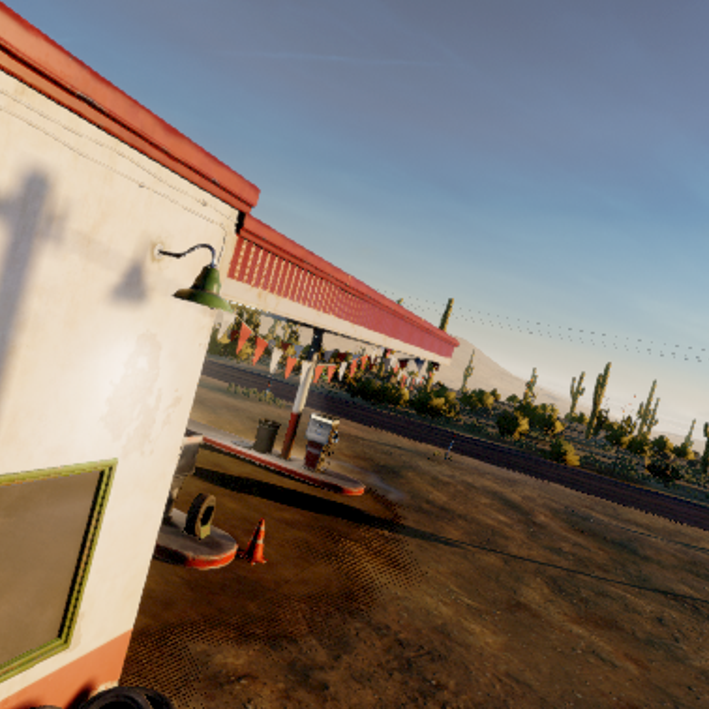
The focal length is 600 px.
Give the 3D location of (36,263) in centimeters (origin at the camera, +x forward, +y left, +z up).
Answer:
(348, 192, 54)

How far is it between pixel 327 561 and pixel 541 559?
639 cm

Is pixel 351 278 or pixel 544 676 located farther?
pixel 544 676

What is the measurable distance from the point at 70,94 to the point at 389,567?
1014cm

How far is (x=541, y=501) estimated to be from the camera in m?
20.8

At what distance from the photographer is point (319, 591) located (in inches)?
376

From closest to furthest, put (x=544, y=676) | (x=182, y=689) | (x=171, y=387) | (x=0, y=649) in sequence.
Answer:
(x=0, y=649), (x=171, y=387), (x=182, y=689), (x=544, y=676)

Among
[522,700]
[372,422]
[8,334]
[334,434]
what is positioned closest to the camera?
[8,334]

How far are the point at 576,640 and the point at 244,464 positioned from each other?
892 cm

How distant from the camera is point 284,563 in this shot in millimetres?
10120

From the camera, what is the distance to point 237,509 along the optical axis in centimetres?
1223

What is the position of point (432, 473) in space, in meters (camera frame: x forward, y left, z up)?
(20.79, -2.58, -4.09)

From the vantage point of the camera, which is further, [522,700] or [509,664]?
[509,664]

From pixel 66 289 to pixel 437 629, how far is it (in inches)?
313

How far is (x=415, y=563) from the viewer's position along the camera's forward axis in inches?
477

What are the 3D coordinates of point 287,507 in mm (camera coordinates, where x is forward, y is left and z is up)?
(13302, 1534, -3417)

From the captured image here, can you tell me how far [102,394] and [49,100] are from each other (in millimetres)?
2021

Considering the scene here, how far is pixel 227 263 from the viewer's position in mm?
5440

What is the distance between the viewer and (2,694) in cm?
413

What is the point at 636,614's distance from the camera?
41.3 feet

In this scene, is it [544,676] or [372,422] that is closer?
[544,676]

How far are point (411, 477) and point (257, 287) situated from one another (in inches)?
573

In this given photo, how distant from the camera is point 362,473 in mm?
18847
